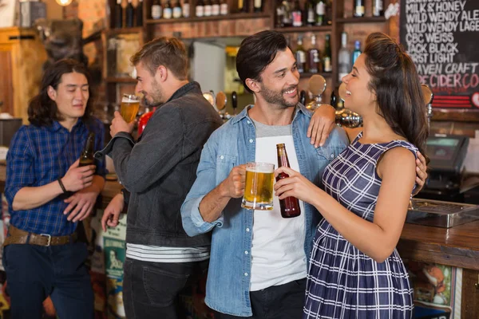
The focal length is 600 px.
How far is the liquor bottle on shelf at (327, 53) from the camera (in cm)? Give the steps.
Opposite edges: (326, 34), (327, 72)
True span ≈ 35.3 cm
Span in pixels = sqrt((327 - 326)^2 + (72 - 34)^2) = 38 px
Distance from the camera = focal length * true span / span in pixels = 600 * 35.3 / 38 = 557.4 cm
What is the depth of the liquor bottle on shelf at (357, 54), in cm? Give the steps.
Opposite edges: (357, 40), (352, 65)
True span ≈ 22.6 cm
Span in pixels = sqrt((357 - 352)^2 + (65 - 40)^2) = 25 px
Distance from the camera = focal length * true span / span in pixels = 600 * 22.6 / 25 = 542.4 cm
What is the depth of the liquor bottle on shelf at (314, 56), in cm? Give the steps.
Opposite edges: (312, 33), (314, 73)
True span ≈ 36.9 cm
Span in pixels = sqrt((314 - 312)^2 + (73 - 33)^2) = 40 px
Distance from the camera = focal length * true span / span in pixels = 600 * 36.9 / 40 = 553.5 cm
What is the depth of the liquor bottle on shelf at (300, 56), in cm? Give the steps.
Opposite edges: (298, 35), (303, 73)
True span ≈ 35.8 cm
Span in pixels = sqrt((303 - 298)^2 + (73 - 35)^2) = 38 px
Distance from the camera = focal length * true span / span in pixels = 600 * 35.8 / 38 = 565.3 cm
